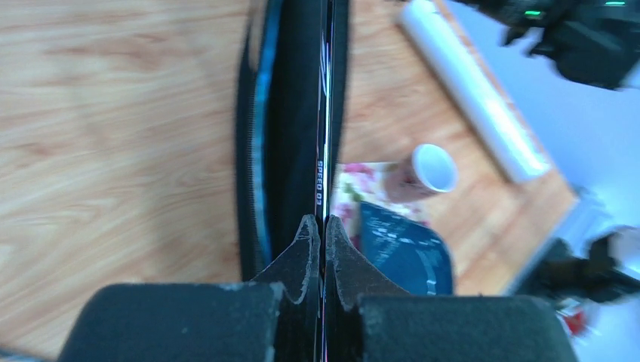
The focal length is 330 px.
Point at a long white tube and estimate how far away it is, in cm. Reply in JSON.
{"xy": [525, 165], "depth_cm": 58.5}
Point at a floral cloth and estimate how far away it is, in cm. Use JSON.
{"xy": [358, 177], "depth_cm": 48.0}
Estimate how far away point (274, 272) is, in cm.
8.4
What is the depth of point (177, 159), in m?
0.385
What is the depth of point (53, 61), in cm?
36.4
